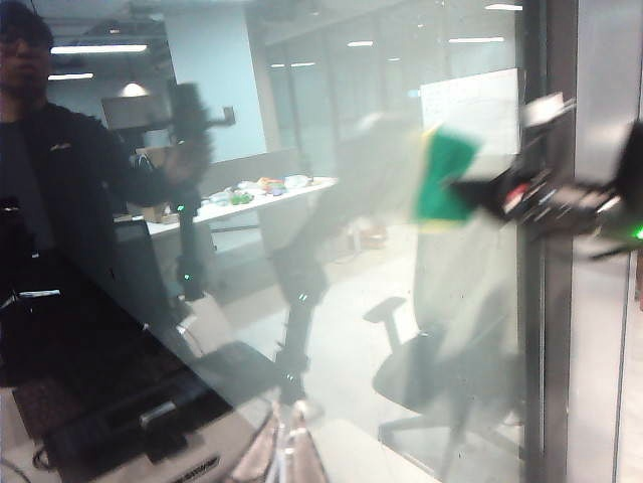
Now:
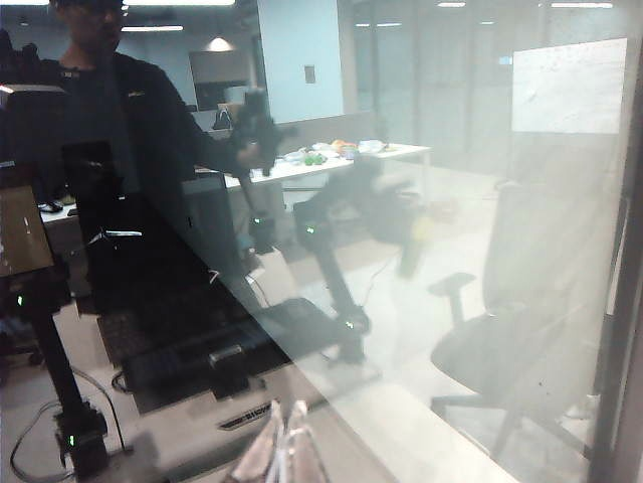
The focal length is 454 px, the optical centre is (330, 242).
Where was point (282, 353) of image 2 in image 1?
[223, 403]
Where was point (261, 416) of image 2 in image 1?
[202, 473]
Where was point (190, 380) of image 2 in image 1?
[121, 446]
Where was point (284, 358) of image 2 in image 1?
[225, 408]
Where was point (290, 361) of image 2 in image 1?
[232, 410]
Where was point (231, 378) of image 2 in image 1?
[167, 438]
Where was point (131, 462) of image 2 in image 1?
out of view
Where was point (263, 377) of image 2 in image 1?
[202, 432]
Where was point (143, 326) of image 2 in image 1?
[63, 392]
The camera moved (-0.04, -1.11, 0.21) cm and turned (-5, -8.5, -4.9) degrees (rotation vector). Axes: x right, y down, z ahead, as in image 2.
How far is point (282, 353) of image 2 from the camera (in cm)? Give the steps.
Same point in image 1: (223, 403)
Lens distortion: small
Without the rotation = (223, 403) rotated by (5, 8.5, 4.9) degrees = (283, 350)
Parallax in y = 350 - 353 = -3 px, too small to triangulate
Depth by eye ≈ 121.7 cm
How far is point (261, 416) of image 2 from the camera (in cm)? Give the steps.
Same point in image 1: (202, 473)
Lens distortion: small
Without the rotation = (202, 473) rotated by (5, 8.5, 4.9) degrees = (260, 411)
Parallax in y = 411 - 416 = -5 px, too small to triangulate
Depth by eye ≈ 102.3 cm
